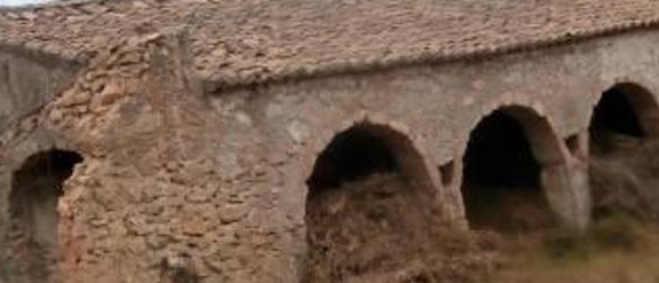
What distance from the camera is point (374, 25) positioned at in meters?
17.2

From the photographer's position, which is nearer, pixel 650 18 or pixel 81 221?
pixel 81 221

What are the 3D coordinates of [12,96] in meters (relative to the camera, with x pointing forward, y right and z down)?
(15.86, -3.25, -0.46)

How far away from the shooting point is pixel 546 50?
58.0ft

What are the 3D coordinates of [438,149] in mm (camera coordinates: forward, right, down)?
(16075, 1109, 82)

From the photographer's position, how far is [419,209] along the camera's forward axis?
15.9 metres

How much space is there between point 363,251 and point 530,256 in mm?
2407

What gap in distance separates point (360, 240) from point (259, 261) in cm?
172

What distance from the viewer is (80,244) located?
13665mm

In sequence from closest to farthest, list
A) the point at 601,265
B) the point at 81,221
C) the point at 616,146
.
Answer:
the point at 81,221, the point at 601,265, the point at 616,146

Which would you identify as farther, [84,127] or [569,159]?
[569,159]

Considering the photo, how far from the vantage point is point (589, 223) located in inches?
721

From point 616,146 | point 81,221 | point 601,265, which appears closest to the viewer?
point 81,221

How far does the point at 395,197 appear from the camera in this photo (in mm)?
15933

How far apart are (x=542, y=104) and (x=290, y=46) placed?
3444mm

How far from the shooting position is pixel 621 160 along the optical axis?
19.4m

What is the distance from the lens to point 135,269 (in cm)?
1355

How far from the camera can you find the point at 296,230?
1443 centimetres

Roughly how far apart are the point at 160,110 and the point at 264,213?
4.39 ft

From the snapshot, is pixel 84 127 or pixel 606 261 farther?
pixel 606 261

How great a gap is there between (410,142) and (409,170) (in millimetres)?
407

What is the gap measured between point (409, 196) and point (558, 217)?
296 cm

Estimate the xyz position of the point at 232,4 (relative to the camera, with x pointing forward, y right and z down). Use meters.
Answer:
(18.07, -1.12, -1.59)
